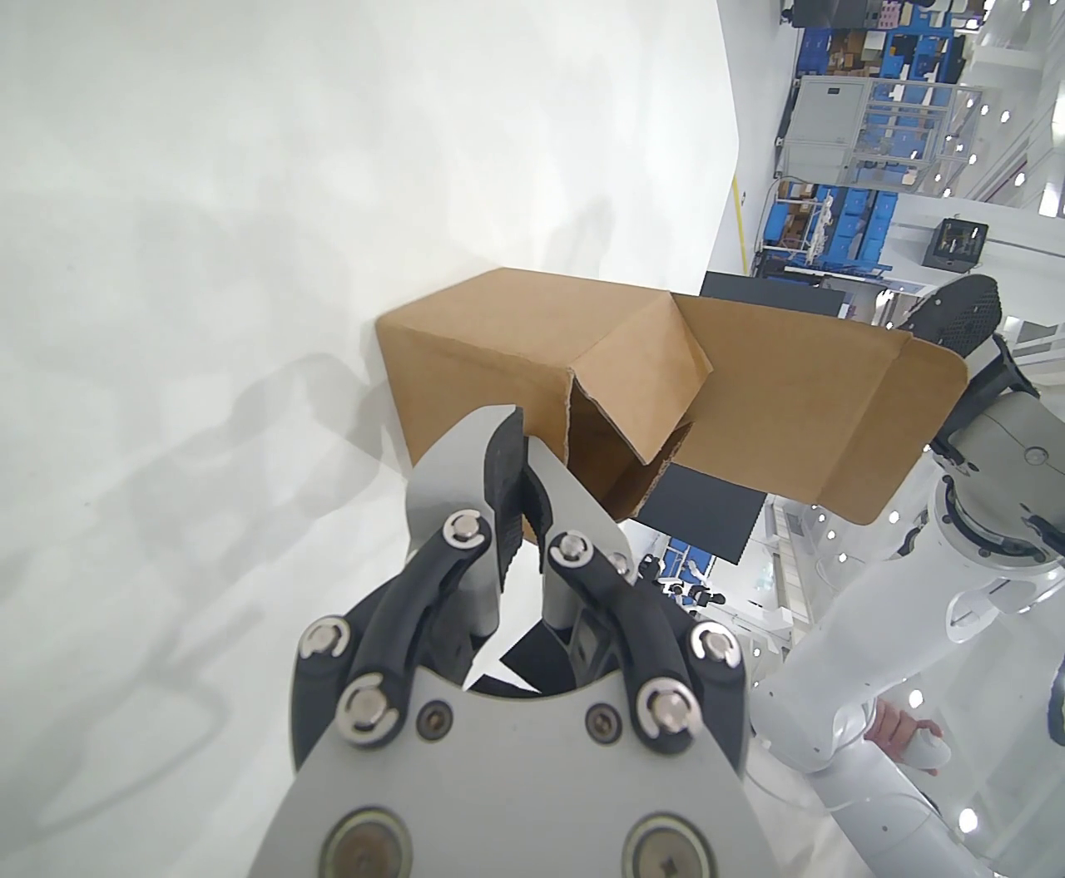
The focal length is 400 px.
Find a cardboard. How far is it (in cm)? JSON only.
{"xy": [811, 410], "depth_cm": 15.0}
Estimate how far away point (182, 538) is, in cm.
11.3
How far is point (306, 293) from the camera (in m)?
0.122
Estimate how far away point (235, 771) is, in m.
0.152
